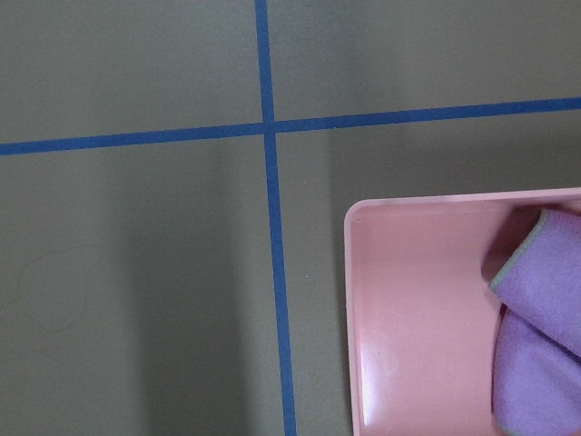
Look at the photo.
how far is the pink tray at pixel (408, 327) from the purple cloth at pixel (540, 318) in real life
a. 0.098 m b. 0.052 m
a. 0.098 m
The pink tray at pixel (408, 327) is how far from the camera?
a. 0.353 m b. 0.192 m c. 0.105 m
a. 0.353 m
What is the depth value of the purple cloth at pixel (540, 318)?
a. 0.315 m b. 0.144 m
a. 0.315 m
